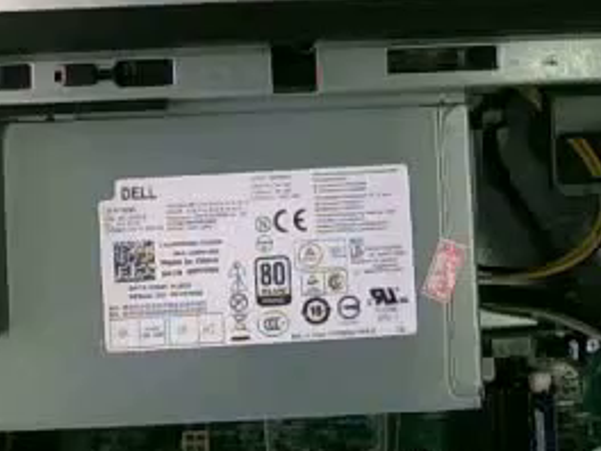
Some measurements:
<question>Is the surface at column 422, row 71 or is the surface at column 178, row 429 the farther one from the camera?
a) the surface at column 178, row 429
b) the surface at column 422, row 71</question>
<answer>a)</answer>
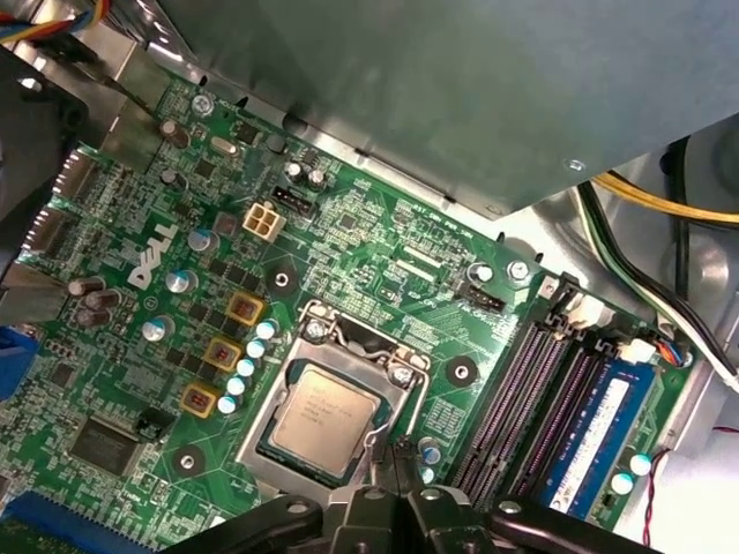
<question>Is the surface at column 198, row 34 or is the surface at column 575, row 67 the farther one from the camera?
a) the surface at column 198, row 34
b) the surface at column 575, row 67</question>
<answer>a)</answer>
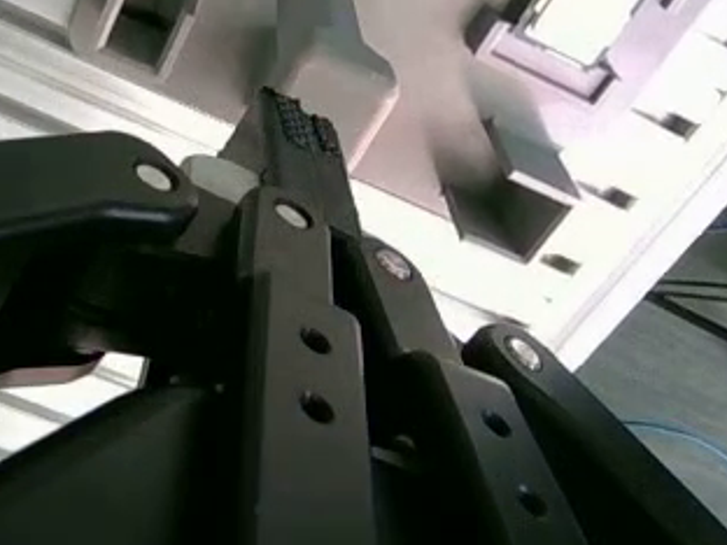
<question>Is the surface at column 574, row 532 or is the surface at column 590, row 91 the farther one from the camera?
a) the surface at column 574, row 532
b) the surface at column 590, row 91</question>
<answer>b)</answer>
